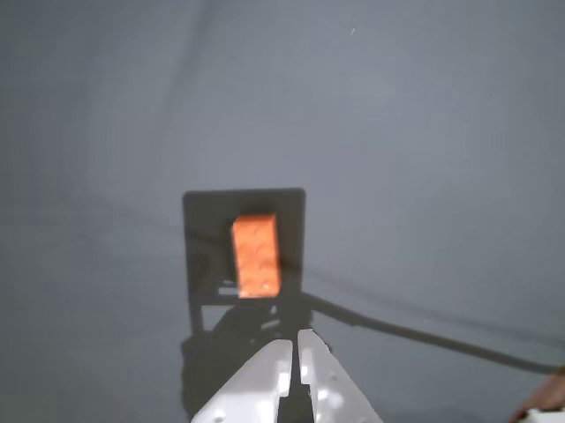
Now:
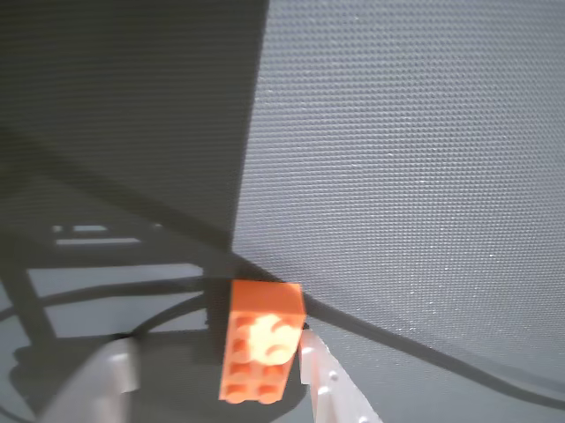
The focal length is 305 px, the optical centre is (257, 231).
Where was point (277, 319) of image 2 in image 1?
[255, 246]
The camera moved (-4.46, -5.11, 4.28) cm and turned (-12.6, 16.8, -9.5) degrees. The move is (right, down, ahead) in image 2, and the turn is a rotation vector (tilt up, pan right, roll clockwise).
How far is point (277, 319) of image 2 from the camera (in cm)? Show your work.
Same point in image 1: (255, 246)
Lens distortion: small
Corrected for the turn = (255, 246) rotated by (12.6, -16.8, 9.5) degrees = (165, 169)
Disparity in y = 169 - 319 = -150 px
Pixels from centre = 169 - 231 = -62 px
Depth = (focal length * move down - pixels from centre * move ahead) / disparity = (305 * (-5.11) - (-62) * 4.28) / (-150) = (-1558.55 - (-265.36)) / (-150) = -1293.19 / (-150) = 8.6 cm
